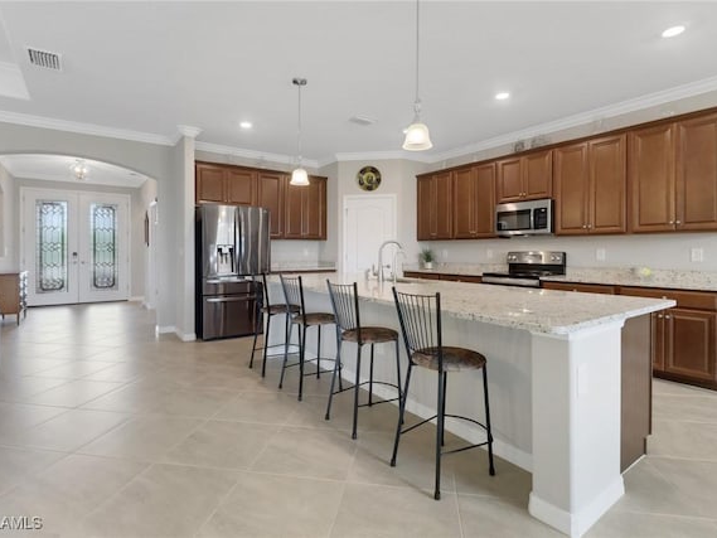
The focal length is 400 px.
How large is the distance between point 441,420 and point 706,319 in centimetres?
283

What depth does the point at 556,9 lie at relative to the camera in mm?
2590

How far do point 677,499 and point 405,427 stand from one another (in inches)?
55.8

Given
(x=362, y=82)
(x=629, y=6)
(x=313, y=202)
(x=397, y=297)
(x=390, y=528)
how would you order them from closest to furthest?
1. (x=390, y=528)
2. (x=397, y=297)
3. (x=629, y=6)
4. (x=362, y=82)
5. (x=313, y=202)

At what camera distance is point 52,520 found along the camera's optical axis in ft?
5.67

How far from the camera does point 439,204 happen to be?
5904 mm

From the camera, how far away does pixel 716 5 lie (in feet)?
8.42

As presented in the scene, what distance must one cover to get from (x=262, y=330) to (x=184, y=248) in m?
1.47

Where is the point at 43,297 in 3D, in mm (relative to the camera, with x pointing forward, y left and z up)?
(8287, 6543, -601)

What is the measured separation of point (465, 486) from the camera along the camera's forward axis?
198cm

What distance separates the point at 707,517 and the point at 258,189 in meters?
5.69

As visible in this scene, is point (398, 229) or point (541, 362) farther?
point (398, 229)

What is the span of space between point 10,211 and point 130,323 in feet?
12.6

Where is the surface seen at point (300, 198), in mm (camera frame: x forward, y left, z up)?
(6448, 935, 1140)

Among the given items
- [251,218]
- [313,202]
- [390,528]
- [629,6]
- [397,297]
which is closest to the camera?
[390,528]

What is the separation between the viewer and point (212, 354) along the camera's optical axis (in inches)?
177

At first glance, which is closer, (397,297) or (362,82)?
(397,297)

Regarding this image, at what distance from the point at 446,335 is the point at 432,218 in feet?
12.1

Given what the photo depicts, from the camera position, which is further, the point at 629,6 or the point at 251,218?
the point at 251,218

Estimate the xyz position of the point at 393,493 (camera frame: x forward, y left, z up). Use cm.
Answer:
(193, -17, -108)

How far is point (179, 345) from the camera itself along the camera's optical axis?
4899mm

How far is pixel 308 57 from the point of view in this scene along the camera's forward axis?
3.19 m

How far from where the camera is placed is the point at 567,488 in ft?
5.36
